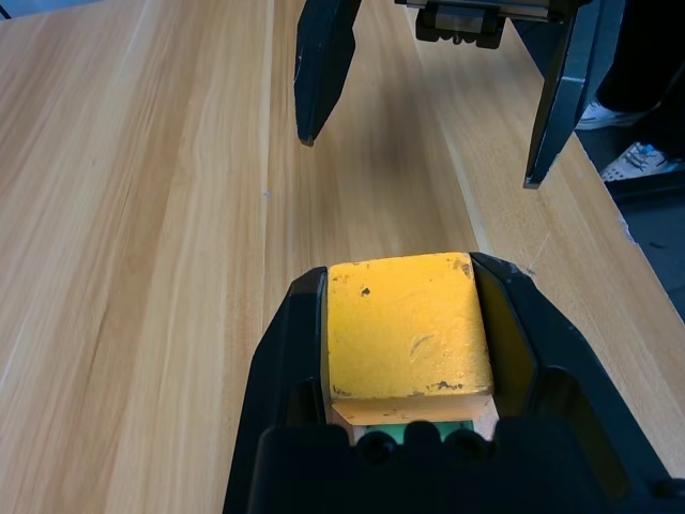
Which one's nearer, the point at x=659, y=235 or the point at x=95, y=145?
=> The point at x=95, y=145.
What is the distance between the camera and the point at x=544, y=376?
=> Approx. 8.1 centimeters.
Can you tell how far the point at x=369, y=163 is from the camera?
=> Approx. 32.1 centimeters.
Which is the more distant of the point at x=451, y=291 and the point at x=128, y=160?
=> The point at x=128, y=160.
